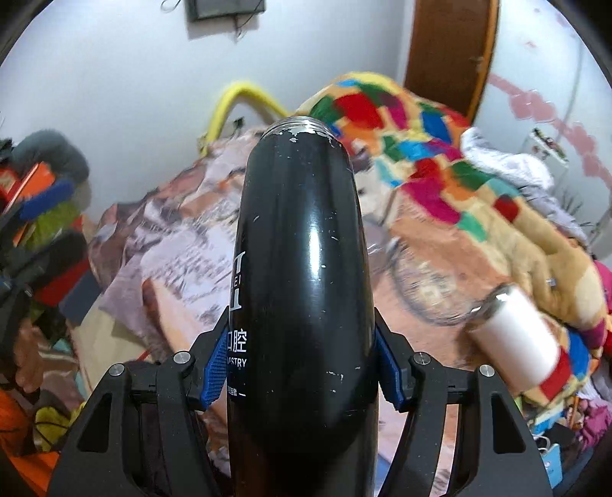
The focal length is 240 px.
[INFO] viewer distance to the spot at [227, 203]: 54 cm
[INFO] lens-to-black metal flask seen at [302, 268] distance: 8 cm
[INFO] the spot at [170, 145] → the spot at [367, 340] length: 137 cm
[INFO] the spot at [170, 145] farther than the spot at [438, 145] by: 42 cm
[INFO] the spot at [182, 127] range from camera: 104 cm
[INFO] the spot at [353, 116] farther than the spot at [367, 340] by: 53 cm
